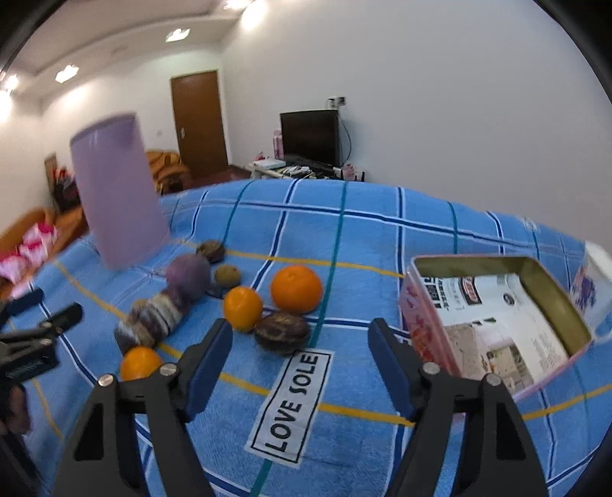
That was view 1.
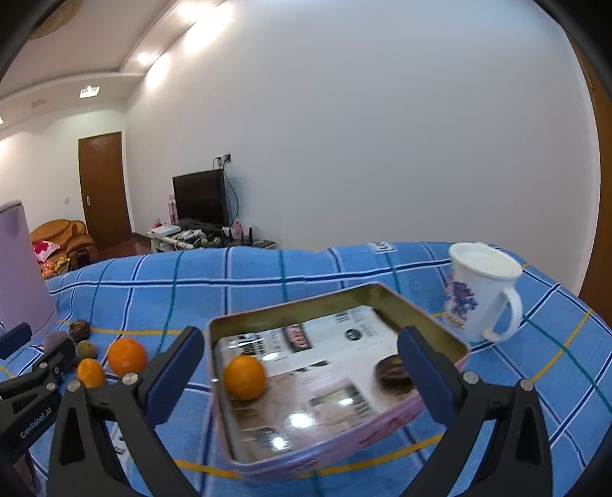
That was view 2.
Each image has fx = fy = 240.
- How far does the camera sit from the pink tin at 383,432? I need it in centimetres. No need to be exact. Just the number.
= 12
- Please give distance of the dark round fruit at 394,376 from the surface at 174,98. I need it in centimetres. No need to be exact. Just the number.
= 291
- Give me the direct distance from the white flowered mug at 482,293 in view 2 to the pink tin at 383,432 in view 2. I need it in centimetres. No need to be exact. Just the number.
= 17
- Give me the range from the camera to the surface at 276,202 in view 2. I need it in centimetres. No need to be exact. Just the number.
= 152
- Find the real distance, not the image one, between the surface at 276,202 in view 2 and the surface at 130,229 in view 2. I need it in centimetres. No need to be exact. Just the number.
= 366
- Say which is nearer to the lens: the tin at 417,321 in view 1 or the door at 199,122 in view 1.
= tin
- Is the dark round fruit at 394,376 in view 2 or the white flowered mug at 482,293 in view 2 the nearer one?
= dark round fruit
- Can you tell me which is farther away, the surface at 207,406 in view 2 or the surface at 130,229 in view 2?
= surface at 130,229 in view 2
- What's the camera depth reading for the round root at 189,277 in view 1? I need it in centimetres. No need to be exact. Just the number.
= 21
